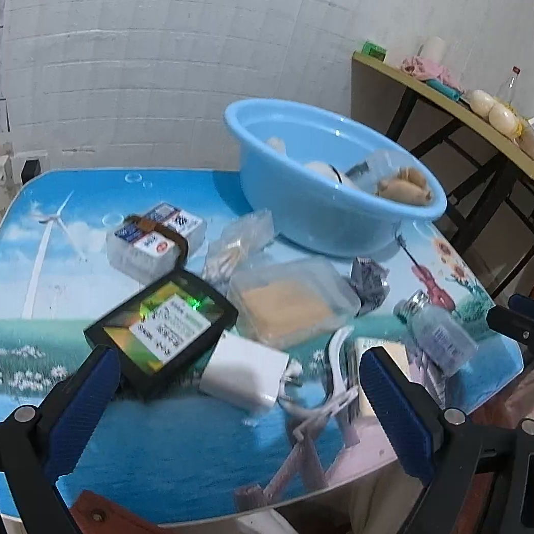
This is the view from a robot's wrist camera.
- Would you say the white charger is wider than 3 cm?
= Yes.
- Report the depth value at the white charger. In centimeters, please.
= 17.2
